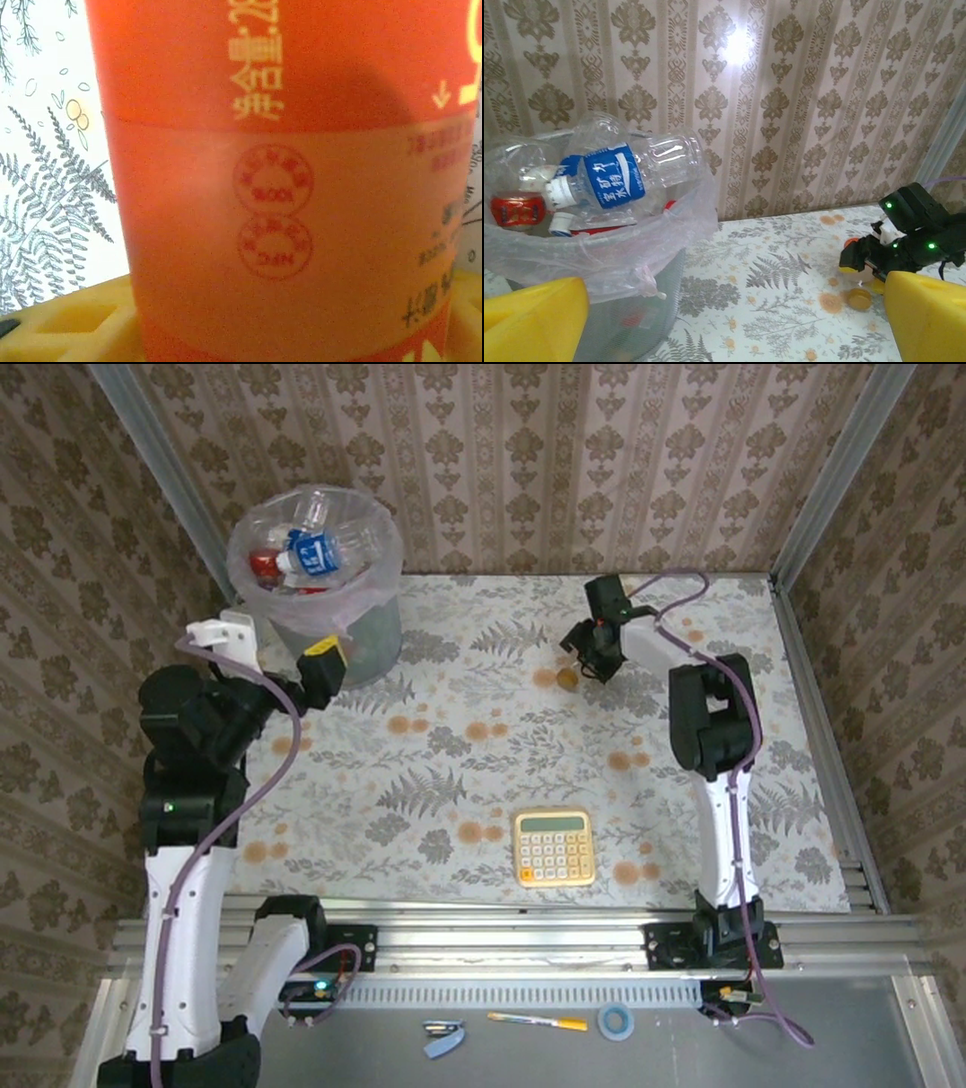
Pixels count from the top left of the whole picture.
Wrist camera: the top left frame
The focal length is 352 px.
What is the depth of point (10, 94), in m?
0.152
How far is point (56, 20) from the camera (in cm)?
13.0
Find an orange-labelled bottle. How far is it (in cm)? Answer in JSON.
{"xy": [287, 111], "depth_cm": 4.5}
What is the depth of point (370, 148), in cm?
4.7
